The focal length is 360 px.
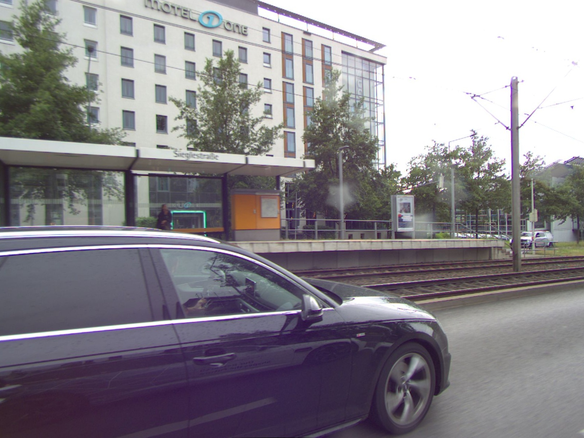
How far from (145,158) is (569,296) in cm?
1156

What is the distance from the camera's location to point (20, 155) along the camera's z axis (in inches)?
389

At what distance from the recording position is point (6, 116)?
19.8m

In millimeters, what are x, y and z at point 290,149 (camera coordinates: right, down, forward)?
(-175, -7639, 41005)

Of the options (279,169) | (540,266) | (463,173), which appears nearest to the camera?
(279,169)

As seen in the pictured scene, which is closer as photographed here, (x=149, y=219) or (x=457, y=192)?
(x=149, y=219)

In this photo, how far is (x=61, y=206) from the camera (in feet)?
37.5

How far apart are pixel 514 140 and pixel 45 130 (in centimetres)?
2240

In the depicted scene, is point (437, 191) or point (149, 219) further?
point (437, 191)

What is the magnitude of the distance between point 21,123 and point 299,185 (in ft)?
60.4

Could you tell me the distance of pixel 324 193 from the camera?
102ft

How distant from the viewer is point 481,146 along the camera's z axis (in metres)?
42.0

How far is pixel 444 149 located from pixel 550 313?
3309 cm

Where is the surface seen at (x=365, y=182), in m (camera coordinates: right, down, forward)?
(7.67, -3.67, 38.18)

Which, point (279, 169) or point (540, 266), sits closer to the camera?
point (279, 169)

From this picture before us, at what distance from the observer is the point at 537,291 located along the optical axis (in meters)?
8.36

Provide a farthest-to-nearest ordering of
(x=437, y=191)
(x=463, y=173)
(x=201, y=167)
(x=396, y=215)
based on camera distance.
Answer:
1. (x=463, y=173)
2. (x=437, y=191)
3. (x=396, y=215)
4. (x=201, y=167)

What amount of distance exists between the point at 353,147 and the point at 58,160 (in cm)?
2237

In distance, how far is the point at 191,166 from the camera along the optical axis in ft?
42.8

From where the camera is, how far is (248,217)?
14422 millimetres

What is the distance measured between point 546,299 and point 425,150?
34.5 m

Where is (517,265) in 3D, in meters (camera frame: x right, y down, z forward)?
(9.03, 1.81, 14.83)

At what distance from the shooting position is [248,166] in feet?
43.8
